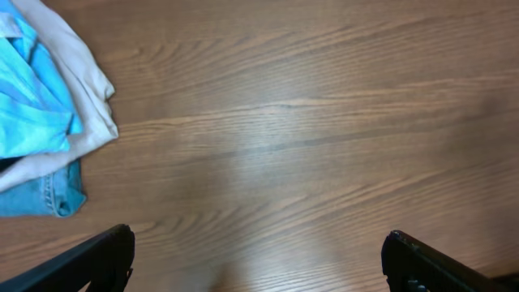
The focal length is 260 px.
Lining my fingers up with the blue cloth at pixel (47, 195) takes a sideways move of 301 mm to the left.
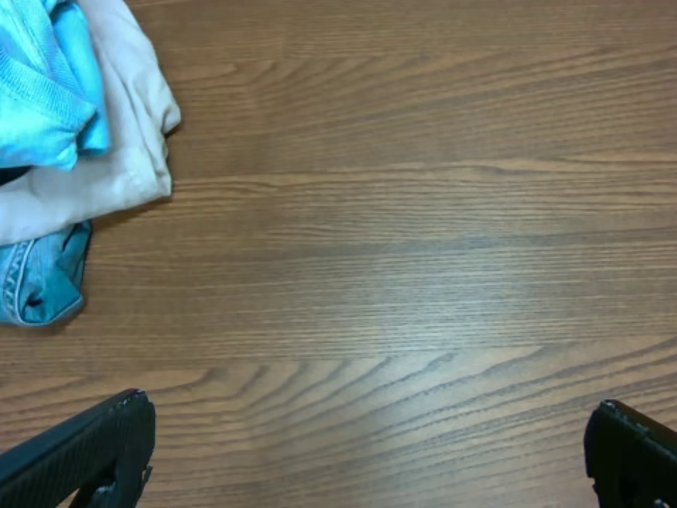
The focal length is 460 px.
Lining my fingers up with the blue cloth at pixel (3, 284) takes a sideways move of 259 mm to the left.
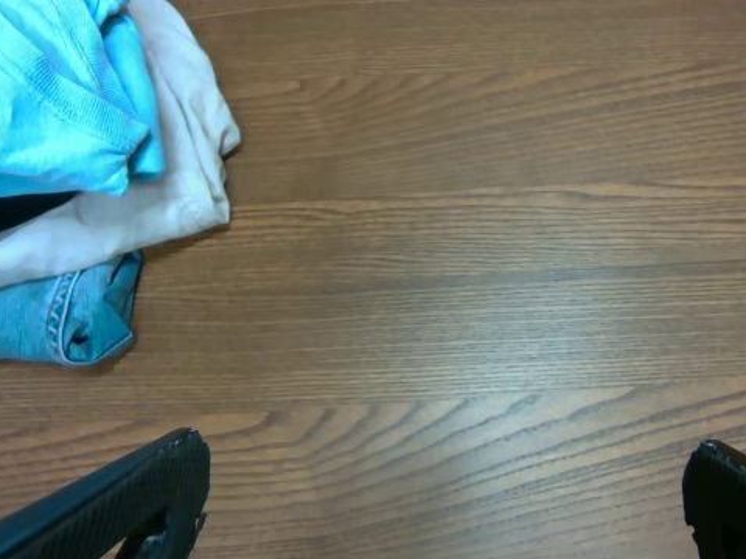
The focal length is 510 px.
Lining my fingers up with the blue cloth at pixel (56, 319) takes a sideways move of 253 mm to the left.
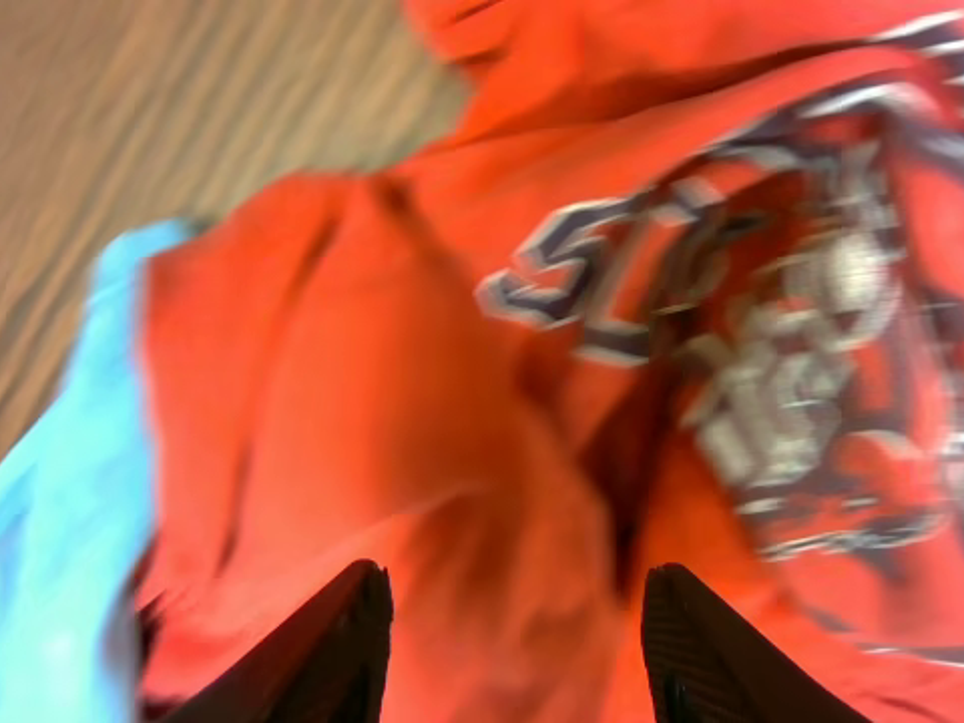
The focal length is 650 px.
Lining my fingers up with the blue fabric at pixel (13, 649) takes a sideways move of 126 mm to the left.
